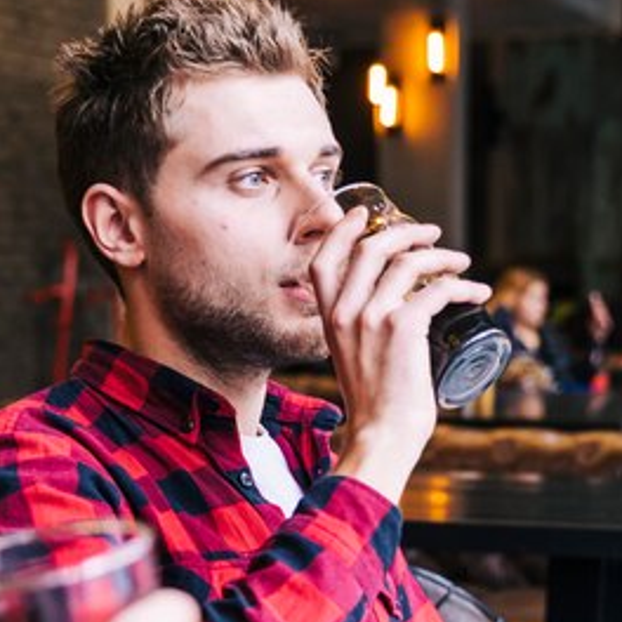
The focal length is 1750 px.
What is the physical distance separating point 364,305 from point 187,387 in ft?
1.05

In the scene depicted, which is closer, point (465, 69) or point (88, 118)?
point (88, 118)

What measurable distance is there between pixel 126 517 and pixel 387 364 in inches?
10.6

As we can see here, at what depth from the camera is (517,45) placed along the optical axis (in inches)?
637

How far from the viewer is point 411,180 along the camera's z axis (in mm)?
11608

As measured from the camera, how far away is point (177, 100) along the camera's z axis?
1445 millimetres

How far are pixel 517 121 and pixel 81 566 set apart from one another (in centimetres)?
1579

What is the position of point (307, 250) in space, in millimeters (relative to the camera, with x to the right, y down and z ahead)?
(-2, -47, 1403)

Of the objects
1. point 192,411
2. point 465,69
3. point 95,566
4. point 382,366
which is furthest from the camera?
point 465,69

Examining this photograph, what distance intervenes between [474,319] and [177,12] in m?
0.36

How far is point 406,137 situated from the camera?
11645mm

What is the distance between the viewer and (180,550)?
1.27 metres

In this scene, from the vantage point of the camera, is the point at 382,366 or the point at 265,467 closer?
the point at 382,366

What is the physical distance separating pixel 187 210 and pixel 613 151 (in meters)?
14.7

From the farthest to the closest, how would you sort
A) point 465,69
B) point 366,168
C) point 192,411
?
1. point 366,168
2. point 465,69
3. point 192,411

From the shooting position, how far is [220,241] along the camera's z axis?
1418 millimetres

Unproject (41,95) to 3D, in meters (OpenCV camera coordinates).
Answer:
(-1.27, -1.01, 8.63)

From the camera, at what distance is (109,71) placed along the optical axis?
1.49 meters

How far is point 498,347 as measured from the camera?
1382 millimetres

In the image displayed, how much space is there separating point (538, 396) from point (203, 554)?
178 inches

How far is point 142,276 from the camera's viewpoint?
1.45 meters

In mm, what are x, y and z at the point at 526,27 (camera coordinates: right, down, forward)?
(1891, -2479, 15531)
